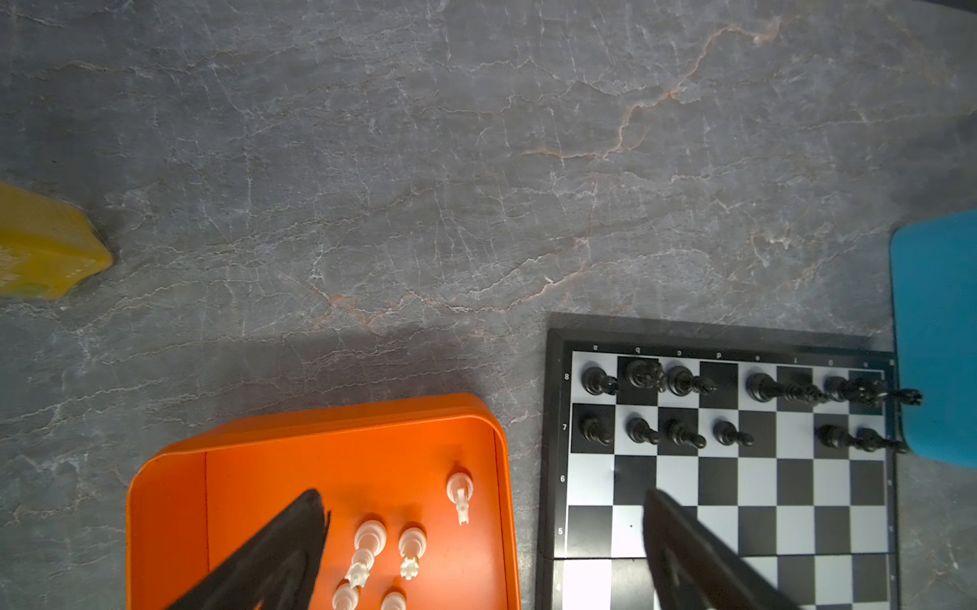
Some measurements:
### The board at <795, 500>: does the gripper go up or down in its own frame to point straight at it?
To aim directly at the board at <795, 500>, the end effector must shift, in its own frame, down.

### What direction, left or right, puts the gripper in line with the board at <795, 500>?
It's right for the board at <795, 500>.

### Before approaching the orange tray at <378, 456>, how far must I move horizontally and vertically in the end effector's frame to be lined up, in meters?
Go 0.069 m to the left and 0.095 m down.

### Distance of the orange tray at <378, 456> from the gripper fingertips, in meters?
0.156 m from the fingertips.

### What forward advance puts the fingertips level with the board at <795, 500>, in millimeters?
Around 101 mm to go.

